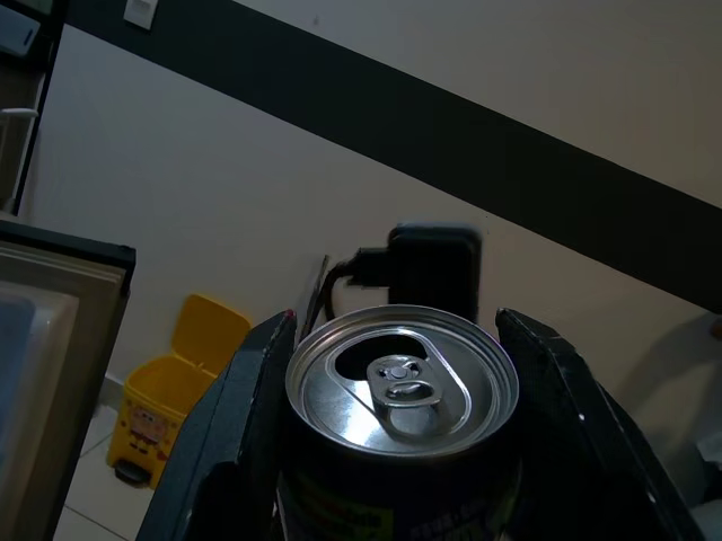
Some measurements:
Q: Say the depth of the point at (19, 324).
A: Somewhere near 30.5 centimeters.
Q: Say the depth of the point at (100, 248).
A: Somewhere near 33.3 centimeters.
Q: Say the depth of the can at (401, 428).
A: Somewhere near 7.8 centimeters.
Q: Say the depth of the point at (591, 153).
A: Somewhere near 97.2 centimeters.
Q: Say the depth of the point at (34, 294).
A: Somewhere near 30.6 centimeters.
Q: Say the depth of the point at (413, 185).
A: Somewhere near 102.5 centimeters.
